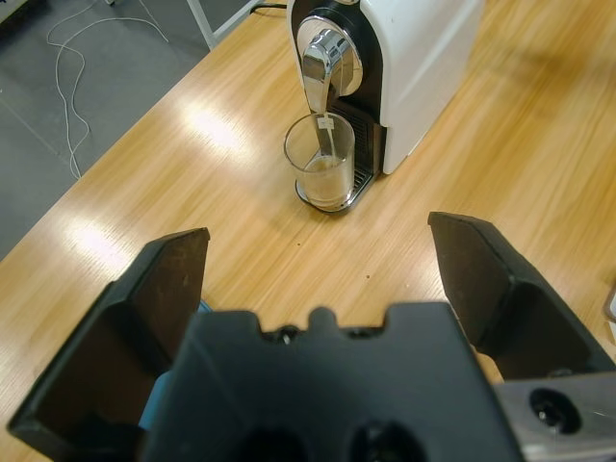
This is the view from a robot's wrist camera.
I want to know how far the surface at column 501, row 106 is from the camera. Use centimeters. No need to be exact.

39 centimeters.

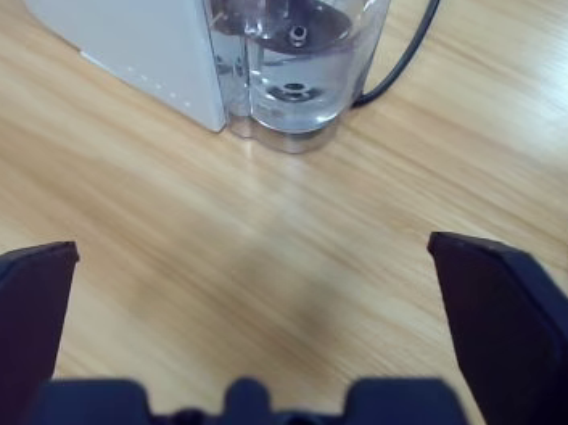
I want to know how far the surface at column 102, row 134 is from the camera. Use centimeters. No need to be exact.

33 centimeters.

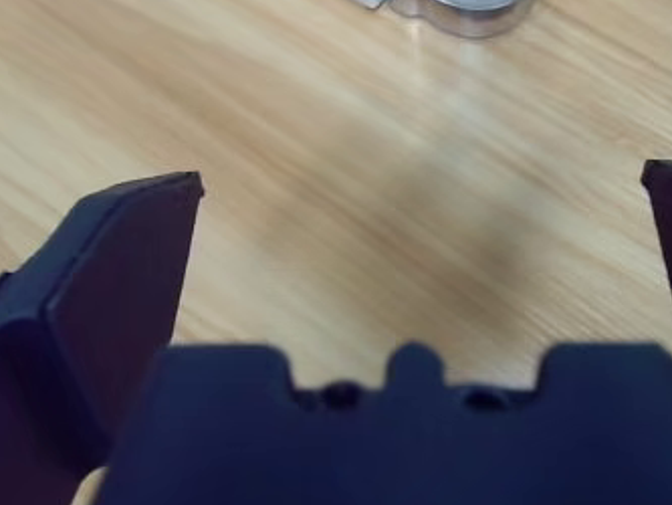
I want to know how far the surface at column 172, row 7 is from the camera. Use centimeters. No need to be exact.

32 centimeters.

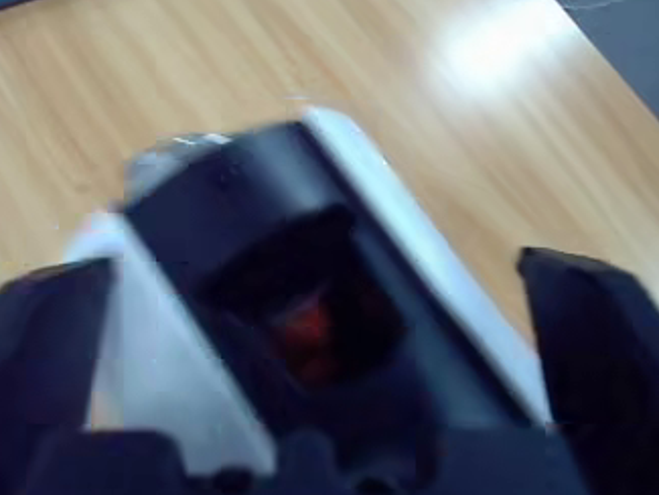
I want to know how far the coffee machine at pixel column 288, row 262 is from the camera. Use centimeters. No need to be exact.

13 centimeters.

